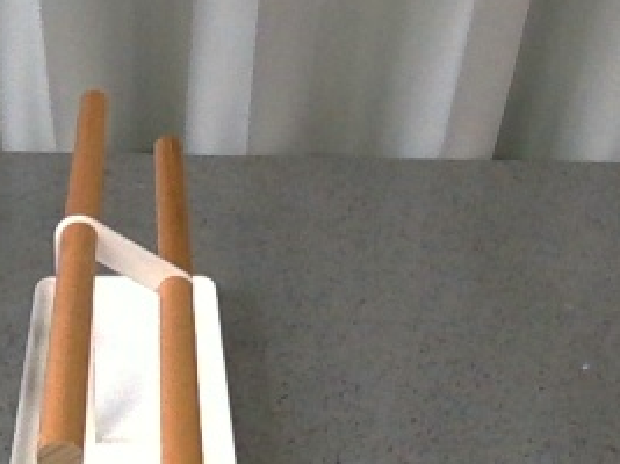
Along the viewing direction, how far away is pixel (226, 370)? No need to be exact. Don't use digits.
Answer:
fifty-two centimetres
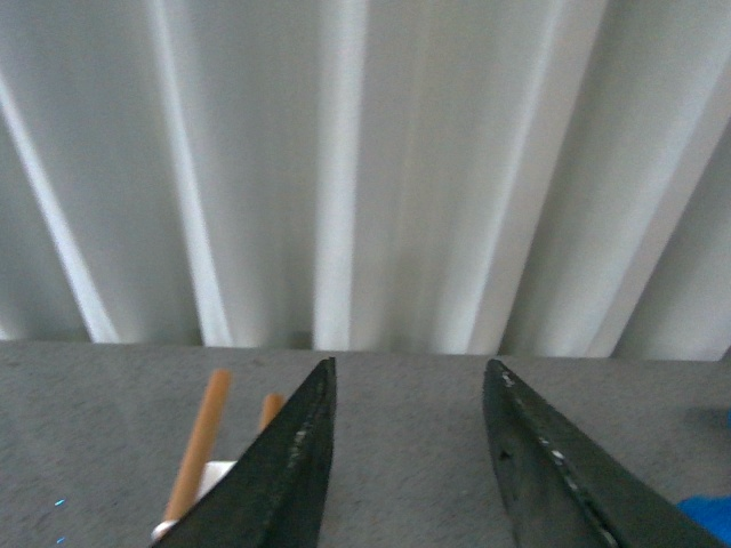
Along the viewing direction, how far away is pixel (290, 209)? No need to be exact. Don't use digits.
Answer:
fifty centimetres
